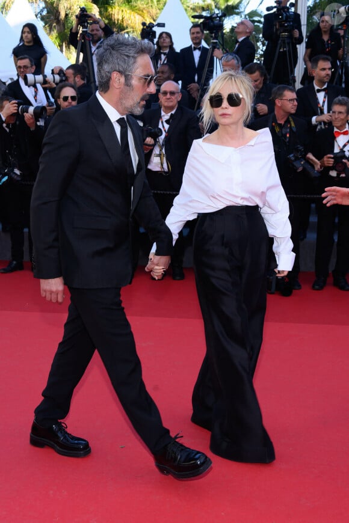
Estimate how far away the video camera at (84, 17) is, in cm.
860.2
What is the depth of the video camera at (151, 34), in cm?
886.7
